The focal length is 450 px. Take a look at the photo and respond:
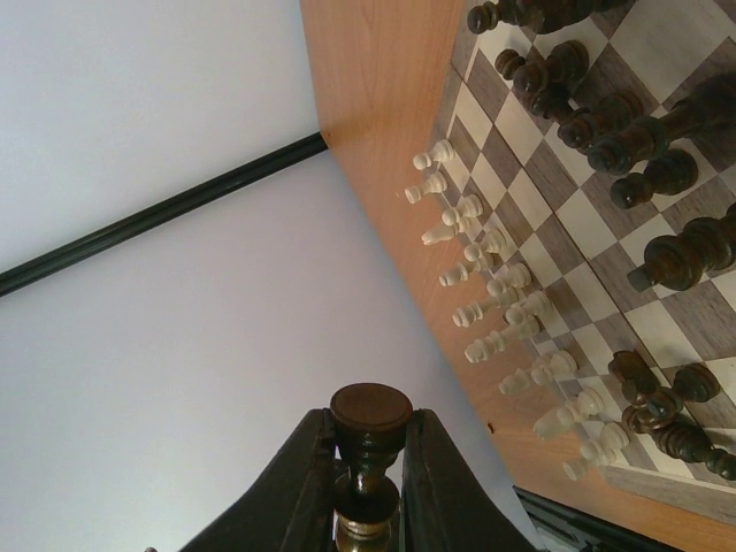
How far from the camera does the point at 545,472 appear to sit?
0.526 meters

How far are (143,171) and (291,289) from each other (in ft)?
1.067

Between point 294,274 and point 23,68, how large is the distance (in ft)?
1.590

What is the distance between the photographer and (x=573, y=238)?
23.5 centimetres

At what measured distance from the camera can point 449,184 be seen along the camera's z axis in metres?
0.352

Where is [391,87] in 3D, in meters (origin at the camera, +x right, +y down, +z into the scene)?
(0.023, -0.181, 0.437)

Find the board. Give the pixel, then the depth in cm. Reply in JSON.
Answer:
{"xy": [656, 36], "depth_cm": 14.6}

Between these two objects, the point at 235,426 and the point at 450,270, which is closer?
the point at 450,270

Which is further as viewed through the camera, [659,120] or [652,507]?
[652,507]

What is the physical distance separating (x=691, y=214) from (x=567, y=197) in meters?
0.066

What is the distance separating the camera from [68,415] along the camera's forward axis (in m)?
0.763

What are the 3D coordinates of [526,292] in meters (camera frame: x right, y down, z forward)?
(0.111, 0.013, 0.315)

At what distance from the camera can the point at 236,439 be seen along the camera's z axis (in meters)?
0.753

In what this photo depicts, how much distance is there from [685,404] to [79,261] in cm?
95.4

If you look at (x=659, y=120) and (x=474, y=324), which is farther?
(x=474, y=324)

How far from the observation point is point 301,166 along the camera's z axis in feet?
3.018

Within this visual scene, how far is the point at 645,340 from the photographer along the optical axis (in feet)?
0.711

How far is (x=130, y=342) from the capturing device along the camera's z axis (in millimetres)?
806
